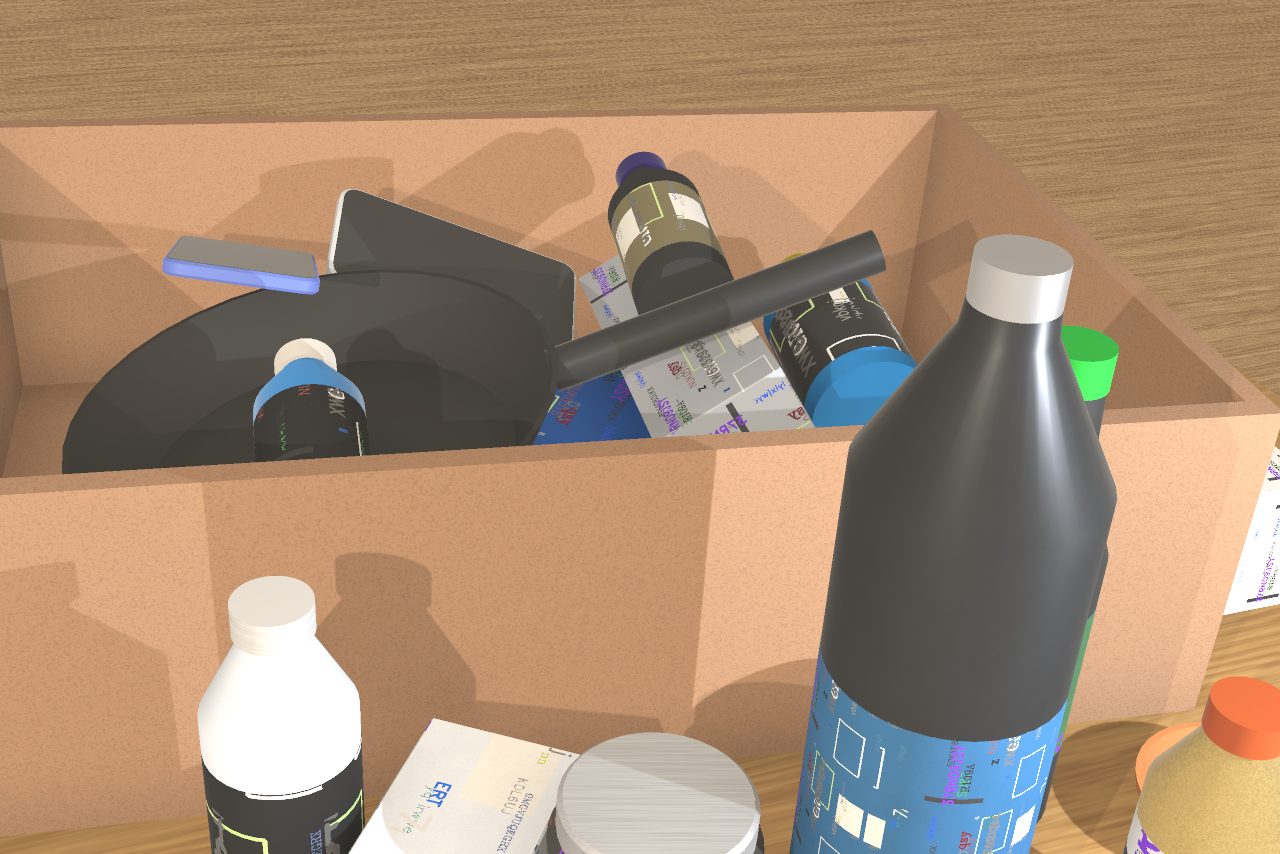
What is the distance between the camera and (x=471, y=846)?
23.32 inches

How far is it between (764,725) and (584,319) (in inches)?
15.29

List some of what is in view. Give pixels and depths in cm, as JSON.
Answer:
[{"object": "phone", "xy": [242, 265], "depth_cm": 79.5}]

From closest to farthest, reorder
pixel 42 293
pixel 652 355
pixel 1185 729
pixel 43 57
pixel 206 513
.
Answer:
pixel 206 513
pixel 1185 729
pixel 652 355
pixel 42 293
pixel 43 57

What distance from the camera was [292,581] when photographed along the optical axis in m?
0.576

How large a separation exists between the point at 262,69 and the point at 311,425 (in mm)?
3306

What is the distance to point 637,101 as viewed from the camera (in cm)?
378.0

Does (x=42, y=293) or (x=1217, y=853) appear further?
(x=42, y=293)

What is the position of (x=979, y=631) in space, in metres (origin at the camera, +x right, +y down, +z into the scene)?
(0.107, 0.065, 0.506)

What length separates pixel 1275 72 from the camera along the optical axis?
4274 mm

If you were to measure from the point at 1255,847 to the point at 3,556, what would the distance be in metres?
0.471

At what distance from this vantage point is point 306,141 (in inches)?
37.39

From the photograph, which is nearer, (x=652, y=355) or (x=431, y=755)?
(x=431, y=755)

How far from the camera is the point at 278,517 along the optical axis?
624mm

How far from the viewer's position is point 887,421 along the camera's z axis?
0.515m

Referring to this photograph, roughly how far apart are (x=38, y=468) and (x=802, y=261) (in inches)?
17.85

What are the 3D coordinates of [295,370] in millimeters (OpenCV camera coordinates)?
(-160, -26, 746)

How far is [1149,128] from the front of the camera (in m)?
3.827
